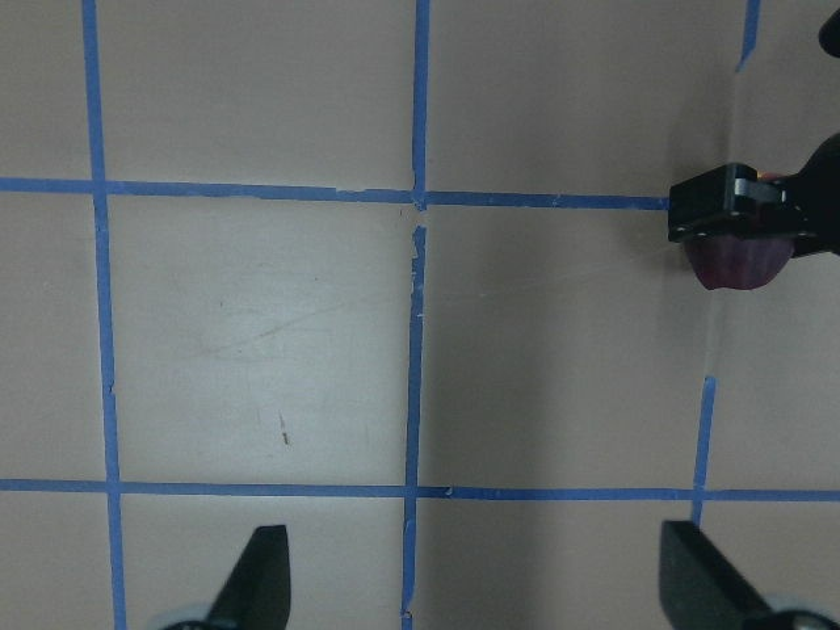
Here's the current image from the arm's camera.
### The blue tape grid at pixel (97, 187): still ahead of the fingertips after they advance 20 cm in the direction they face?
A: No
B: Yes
B

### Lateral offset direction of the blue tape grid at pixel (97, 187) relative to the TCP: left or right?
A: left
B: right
A

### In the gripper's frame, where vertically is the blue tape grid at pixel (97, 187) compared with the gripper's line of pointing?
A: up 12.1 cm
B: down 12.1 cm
A

